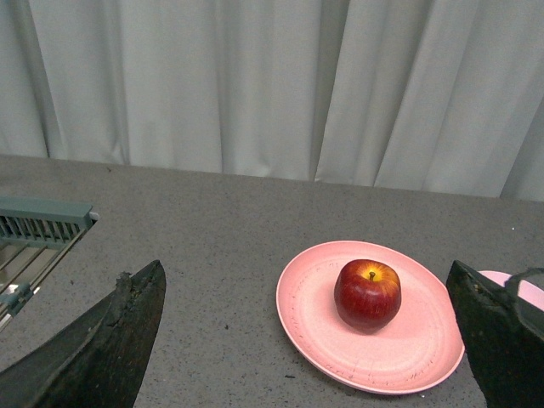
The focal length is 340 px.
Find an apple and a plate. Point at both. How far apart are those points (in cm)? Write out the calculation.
Apple: at (367, 288), depth ≈ 37.1 cm
Plate: at (414, 353), depth ≈ 38.6 cm
Gap across the image ≈ 9.8 cm
Depth gap = 38.6 - 37.1 = 1.5 cm
Distance = sqrt(gap across the image^2 + depth gap^2) = sqrt(9.8^2 + 1.5^2) = 9.9 cm
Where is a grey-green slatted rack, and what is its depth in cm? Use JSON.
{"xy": [40, 229], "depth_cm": 62.1}
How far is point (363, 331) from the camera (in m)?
0.408
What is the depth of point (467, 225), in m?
0.623
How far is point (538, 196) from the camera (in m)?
0.715
